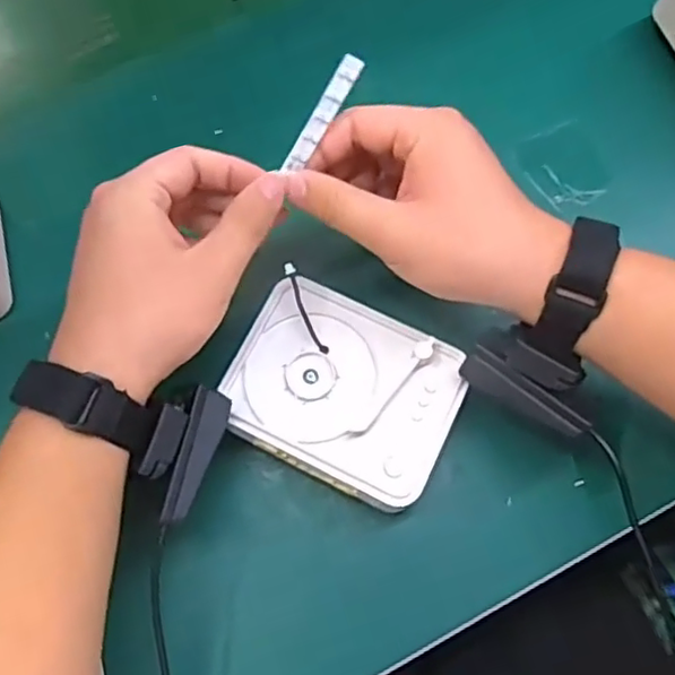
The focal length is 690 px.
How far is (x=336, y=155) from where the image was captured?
1.199 ft

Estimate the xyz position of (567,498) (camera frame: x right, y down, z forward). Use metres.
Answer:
(0.135, 0.095, 0.420)

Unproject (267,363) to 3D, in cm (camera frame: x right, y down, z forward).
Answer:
(-4.1, 1.4, 39.6)

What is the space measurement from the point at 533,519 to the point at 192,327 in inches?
9.09

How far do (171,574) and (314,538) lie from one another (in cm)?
8.4

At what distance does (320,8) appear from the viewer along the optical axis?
626 mm

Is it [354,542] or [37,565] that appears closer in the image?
[37,565]

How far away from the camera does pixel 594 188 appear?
47.8 centimetres

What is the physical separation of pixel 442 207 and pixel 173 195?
5.28 inches

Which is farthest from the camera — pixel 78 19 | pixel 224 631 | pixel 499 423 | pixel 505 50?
pixel 78 19

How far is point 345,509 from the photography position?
41.8 centimetres

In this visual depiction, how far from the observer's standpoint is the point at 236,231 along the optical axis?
34.4 cm

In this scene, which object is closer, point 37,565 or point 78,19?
point 37,565

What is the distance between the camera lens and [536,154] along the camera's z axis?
0.488m

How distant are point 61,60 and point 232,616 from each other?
73.8cm

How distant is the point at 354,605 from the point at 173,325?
0.645ft

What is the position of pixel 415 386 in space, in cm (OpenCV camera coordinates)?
(4.4, 2.7, 40.0)

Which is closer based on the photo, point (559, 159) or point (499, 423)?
point (499, 423)

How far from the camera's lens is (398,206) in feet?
1.127

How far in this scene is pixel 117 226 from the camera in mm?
323

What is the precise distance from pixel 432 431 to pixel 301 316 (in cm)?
9.9

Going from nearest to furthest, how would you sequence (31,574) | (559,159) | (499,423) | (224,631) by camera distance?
(31,574) < (224,631) < (499,423) < (559,159)

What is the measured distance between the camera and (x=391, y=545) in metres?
0.415
